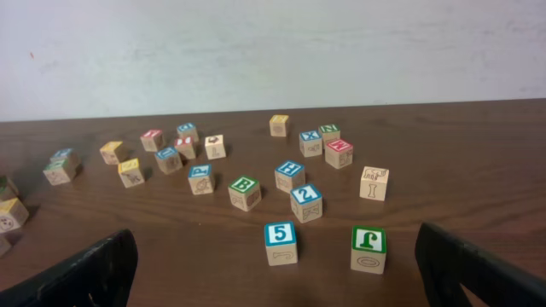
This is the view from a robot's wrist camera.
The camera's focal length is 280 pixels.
<question>In a sideways sweep starting at the far left edge of the camera view, does the gripper line up with the blue-edged cube at (200,175) after or before its current spot? Answer in JSON.</question>
<answer>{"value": "before"}</answer>
<question>Which way should a wrist camera swing, right or left, to re-center its view from the blue-edged cube at (200,175) to the block at (368,242)? Answer in JSON.</question>
<answer>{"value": "right"}</answer>
<question>If objects were handed over in order from the top of the image to the bottom, which of the small cube at (374,178) or the block at (368,242) would be handed over first? Answer in JSON.</question>
<answer>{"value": "the small cube"}</answer>
<question>Reading the photo right to left like a line of Arabic text, do you come to the block at (368,242) after or before the photo's centre? Answer in JSON.</question>
<answer>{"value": "before"}</answer>
